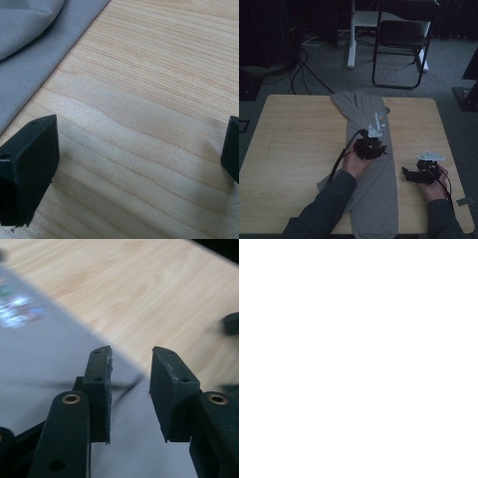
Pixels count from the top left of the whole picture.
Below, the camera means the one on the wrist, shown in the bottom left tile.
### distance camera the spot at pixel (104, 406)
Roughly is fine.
roughly 78 millimetres

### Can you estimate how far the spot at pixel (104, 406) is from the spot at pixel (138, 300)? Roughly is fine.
roughly 195 millimetres

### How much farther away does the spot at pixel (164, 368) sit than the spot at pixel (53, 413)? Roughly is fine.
roughly 21 millimetres

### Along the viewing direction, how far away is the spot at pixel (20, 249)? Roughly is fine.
roughly 277 millimetres

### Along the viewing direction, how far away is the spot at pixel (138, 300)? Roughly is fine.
roughly 251 millimetres

